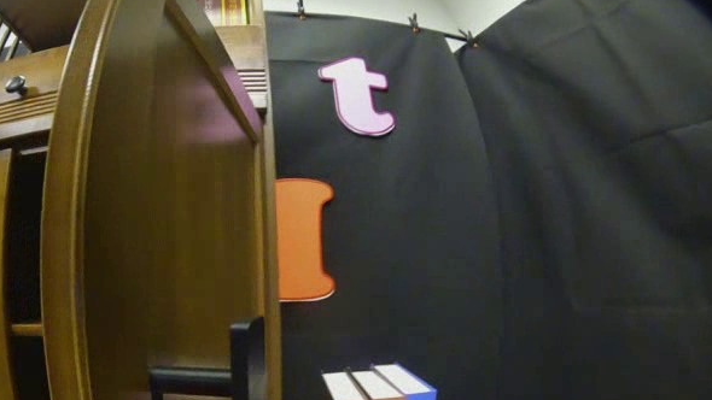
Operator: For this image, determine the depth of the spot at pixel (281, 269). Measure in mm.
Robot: Around 866mm
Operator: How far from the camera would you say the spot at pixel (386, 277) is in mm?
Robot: Around 935mm
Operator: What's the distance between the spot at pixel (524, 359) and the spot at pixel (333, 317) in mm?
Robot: Around 576mm
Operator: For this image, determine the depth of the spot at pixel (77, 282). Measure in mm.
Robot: Around 92mm
